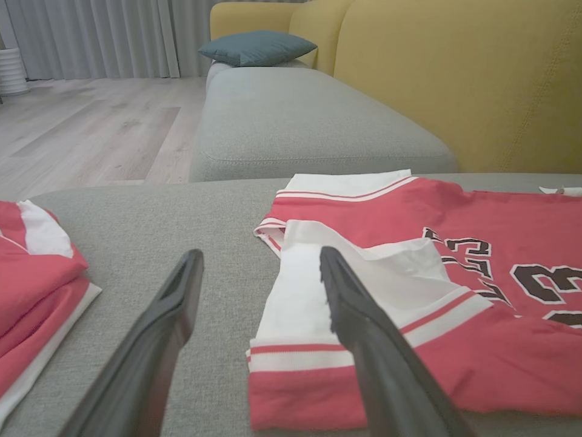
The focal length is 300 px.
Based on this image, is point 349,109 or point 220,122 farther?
point 349,109

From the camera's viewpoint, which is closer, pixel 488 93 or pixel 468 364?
pixel 468 364

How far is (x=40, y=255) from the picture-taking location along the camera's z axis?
0.200m

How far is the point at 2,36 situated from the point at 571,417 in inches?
162.73

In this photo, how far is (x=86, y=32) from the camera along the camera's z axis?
2878 mm

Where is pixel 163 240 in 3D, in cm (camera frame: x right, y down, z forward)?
(-11.9, 2.1, 26.6)

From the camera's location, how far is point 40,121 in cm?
177.2

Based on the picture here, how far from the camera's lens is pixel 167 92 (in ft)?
8.494

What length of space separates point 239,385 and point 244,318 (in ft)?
0.147

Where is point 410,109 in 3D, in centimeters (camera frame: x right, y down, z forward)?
(33.3, -30.6, 87.9)

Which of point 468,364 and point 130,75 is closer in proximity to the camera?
point 468,364

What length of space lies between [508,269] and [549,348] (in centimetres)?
10.3

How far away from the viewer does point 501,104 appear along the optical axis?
0.606m

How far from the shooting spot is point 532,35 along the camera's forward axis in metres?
0.541

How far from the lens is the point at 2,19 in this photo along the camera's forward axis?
252.2 centimetres

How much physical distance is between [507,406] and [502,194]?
0.276m

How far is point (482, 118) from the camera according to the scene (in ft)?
2.115
